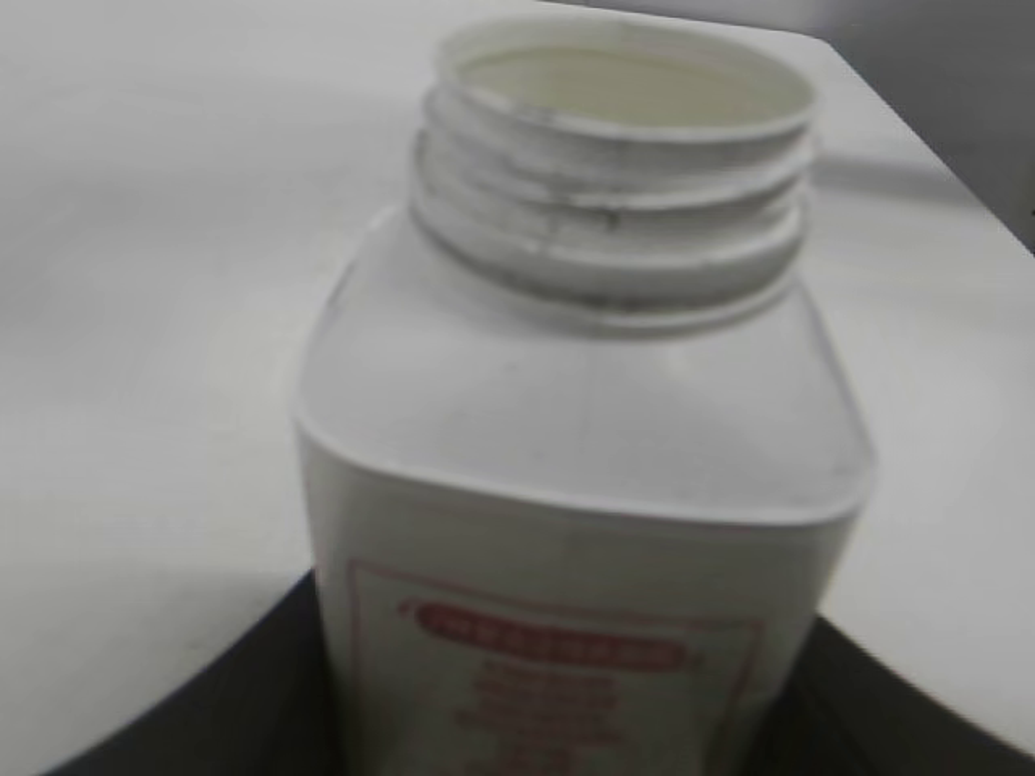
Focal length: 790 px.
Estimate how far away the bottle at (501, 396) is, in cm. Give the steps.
Physical size: about 16.5 cm
Opposite edges: (298, 396), (849, 396)
Size in pixels = 849 - 298 = 551 px
Depth = focal length * physical size / size in pixels = 790 * 16.5 / 551 = 23.7 cm
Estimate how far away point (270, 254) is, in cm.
27.9
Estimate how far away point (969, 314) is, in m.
0.295
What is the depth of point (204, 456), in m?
0.197
